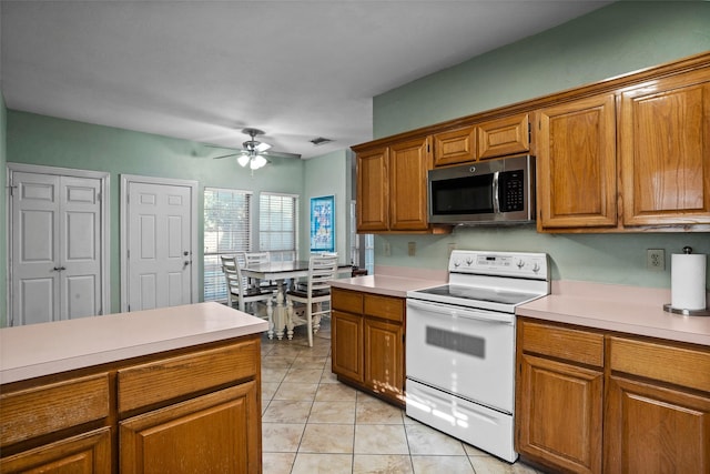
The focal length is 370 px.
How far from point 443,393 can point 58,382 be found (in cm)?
193

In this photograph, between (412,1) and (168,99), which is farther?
(168,99)

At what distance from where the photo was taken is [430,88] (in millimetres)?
3145

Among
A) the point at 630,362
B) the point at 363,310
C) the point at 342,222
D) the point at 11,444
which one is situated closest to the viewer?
the point at 11,444

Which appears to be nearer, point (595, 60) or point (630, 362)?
point (630, 362)

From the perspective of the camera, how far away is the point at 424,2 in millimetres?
2156

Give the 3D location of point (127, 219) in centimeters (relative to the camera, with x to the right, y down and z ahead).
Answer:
(-291, -23, 472)

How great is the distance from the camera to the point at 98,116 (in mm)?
4207

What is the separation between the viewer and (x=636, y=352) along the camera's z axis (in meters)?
1.59

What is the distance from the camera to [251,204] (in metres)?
6.03

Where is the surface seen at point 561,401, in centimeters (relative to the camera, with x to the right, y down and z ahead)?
(101, 80, 181)

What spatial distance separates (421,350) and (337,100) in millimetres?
2607

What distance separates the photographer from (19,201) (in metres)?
4.04

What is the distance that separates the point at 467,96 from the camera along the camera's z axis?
2.89 metres

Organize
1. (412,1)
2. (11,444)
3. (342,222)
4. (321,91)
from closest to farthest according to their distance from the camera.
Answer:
(11,444)
(412,1)
(321,91)
(342,222)

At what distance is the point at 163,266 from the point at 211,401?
4.21m

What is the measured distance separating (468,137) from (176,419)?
2.31m

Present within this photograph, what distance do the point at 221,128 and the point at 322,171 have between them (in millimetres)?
2067

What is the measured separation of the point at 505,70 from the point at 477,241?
1250mm

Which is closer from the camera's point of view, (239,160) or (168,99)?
(168,99)

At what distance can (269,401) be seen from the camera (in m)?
2.78

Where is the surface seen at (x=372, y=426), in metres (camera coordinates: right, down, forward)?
(0.11, 1.23, 2.40)

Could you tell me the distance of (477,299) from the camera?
2.17 m
